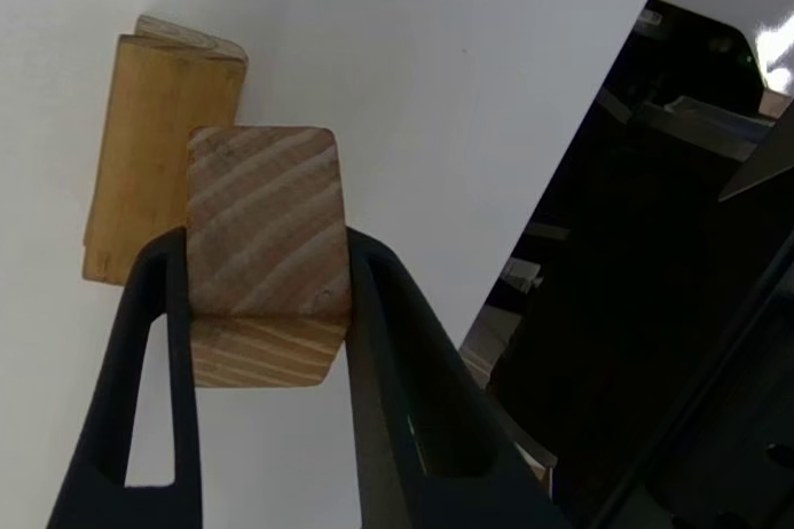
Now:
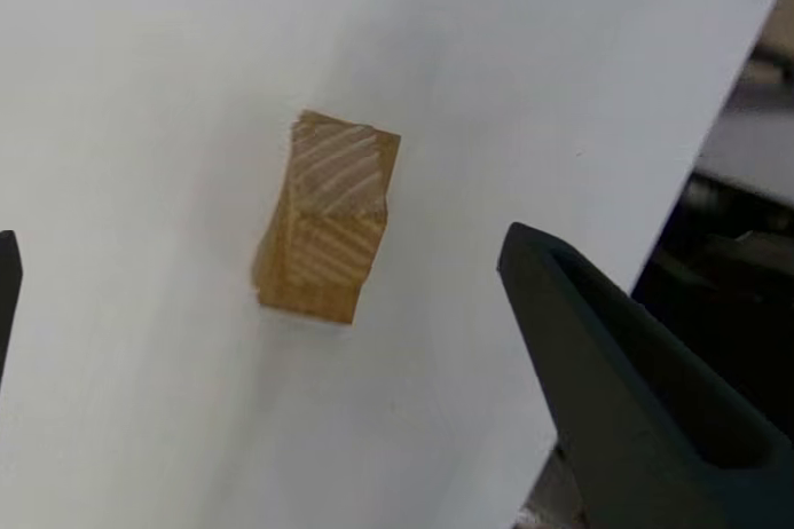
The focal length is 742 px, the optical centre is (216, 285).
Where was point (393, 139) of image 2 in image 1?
[237, 66]
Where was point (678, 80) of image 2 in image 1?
out of view
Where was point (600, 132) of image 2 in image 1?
[504, 27]
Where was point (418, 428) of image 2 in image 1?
hidden
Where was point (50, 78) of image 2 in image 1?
out of view
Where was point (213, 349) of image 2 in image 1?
[67, 303]
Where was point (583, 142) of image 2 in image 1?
[483, 40]
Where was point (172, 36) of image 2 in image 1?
out of view
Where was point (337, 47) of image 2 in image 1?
out of view
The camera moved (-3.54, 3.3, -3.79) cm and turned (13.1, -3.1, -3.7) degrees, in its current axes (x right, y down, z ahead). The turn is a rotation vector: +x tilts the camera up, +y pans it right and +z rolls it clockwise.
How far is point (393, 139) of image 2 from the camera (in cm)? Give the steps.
In image 1: (237, 66)
Lens distortion: small
Without the rotation = (237, 66) rotated by (-13.1, 3.1, 3.7) degrees = (284, 244)
Disparity in x = 284 − 393 = -109 px
Pixels from centre = 284 − 216 = 68 px
Depth = (focal length × move right − pixels from centre × move ahead) ÷ disparity = (742 × (-3.54) − 68 × (-3.79)) ÷ (-109) = (-2626.68 − (-257.72)) ÷ (-109) = -2368.96 ÷ (-109) = 21.7 cm
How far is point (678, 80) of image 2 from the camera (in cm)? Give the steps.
In image 1: out of view, so can't triangulate
Depth ≈ 24.1 cm
